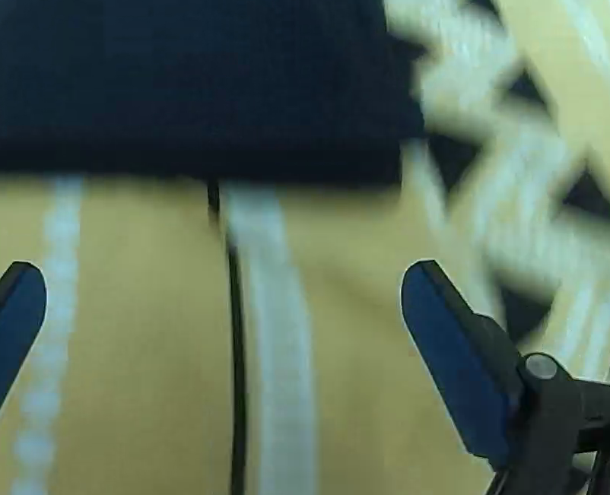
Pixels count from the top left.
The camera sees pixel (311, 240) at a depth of 7 in.
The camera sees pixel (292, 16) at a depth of 7 in.
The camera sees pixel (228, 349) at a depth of 6 in.
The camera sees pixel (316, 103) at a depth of 6 in.
